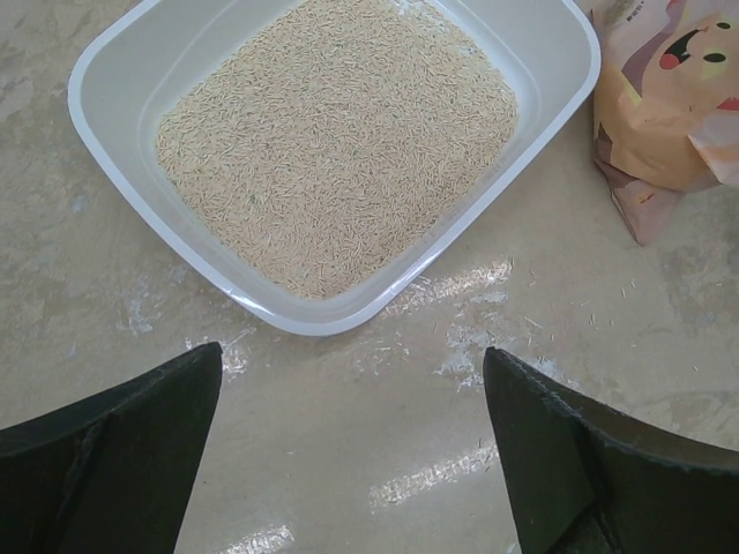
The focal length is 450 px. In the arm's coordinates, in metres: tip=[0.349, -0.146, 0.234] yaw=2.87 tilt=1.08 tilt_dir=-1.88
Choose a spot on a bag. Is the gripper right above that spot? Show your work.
Bag: pixel (667, 83)
Spot straight below the gripper: (339, 374)
Offset right in the image ≈ 0.242 m
Offset up in the image ≈ 0.216 m
Image right, in the arm's axes = (cos(yaw), sin(yaw)) = (cos(2.87), sin(2.87)) = (-0.963, 0.268)
Image up, in the arm's axes = (-sin(yaw), cos(yaw)) = (-0.268, -0.963)
Move = offset right · image right + offset up · image up = 0.242 · (-0.963, 0.268) + 0.216 · (-0.268, -0.963) = (-0.291, -0.143) m
Goal = tip + move = (0.349, -0.146) + (-0.291, -0.143) = (0.058, -0.289) m
Distance to move = √((-0.291)² + (-0.143)²) = 0.324 m
Lined up (within 0.02 m)? 0.324 ≥ 0.02, so no
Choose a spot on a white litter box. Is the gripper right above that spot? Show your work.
White litter box: pixel (132, 75)
Spot straight below the gripper: (339, 374)
Offset right in the image ≈ -0.164 m
Offset up in the image ≈ 0.220 m
Image right, in the arm's axes = (cos(yaw), sin(yaw)) = (cos(2.87), sin(2.87)) = (-0.963, 0.268)
Image up, in the arm's axes = (-sin(yaw), cos(yaw)) = (-0.268, -0.963)
Move = offset right · image right + offset up · image up = -0.164 · (-0.963, 0.268) + 0.220 · (-0.268, -0.963) = (0.099, -0.256) m
Goal = tip + move = (0.349, -0.146) + (0.099, -0.256) = (0.448, -0.402) m
Distance to move = √(0.099² + (-0.256)²) = 0.274 m
Lined up (within 0.02 m)? 0.274 ≥ 0.02, so no
